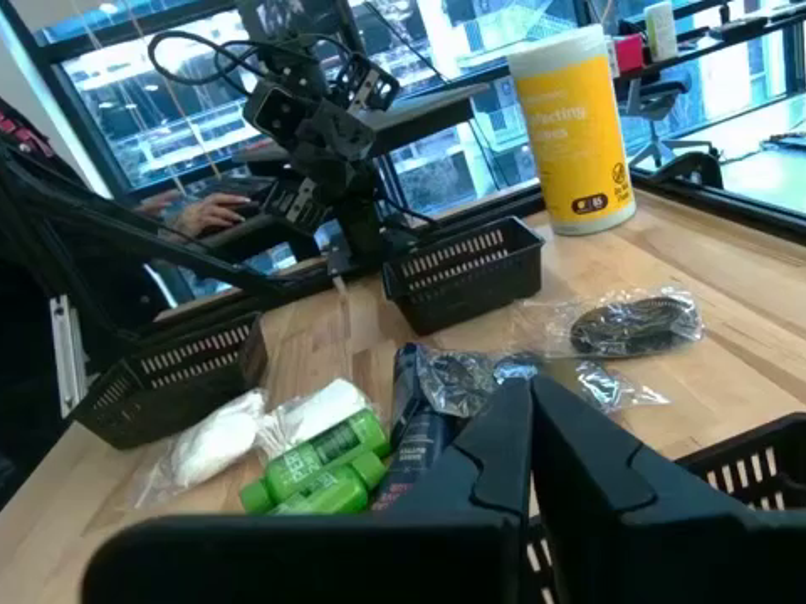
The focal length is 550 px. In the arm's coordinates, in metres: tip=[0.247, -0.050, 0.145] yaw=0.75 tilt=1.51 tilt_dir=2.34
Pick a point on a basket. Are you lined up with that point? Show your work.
Basket: pixel (471, 274)
Spot straight below the gripper: below the image
Error right in the image ≈ -0.057 m
Error up in the image ≈ 0.381 m
Image right, in the arm's axes = (cos(yaw), sin(yaw)) = (cos(0.75), sin(0.75)) = (0.732, 0.682)
Image up, in the arm's axes = (-sin(yaw), cos(yaw)) = (-0.682, 0.732)
Move = error right * image right + error up * image up = -0.057 * (0.732, 0.682) + 0.381 * (-0.682, 0.732) = (-0.302, 0.240) m
Target = tip + move = (0.247, -0.050) + (-0.302, 0.240) = (-0.055, 0.190) m
Length of the move = sqrt((-0.302)^2 + 0.240^2) = 0.386 m
Lined up (within 0.02 m)? 0.386 >= 0.02, so no
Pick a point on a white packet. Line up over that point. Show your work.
White packet: pixel (214, 443)
Spot straight below the gripper: below the image
Error right in the image ≈ -0.270 m
Error up in the image ≈ 0.244 m
Image right, in the arm's axes = (cos(yaw), sin(yaw)) = (cos(0.75), sin(0.75)) = (0.732, 0.682)
Image up, in the arm's axes = (-sin(yaw), cos(yaw)) = (-0.682, 0.732)
Move = error right * image right + error up * image up = -0.270 * (0.732, 0.682) + 0.244 * (-0.682, 0.732) = (-0.364, -0.006) m
Target = tip + move = (0.247, -0.050) + (-0.364, -0.006) = (-0.117, -0.056) m
Length of the move = sqrt((-0.364)^2 + (-0.006)^2) = 0.364 m
Lined up to begin with (within 0.02 m)? 0.364 >= 0.02, so no
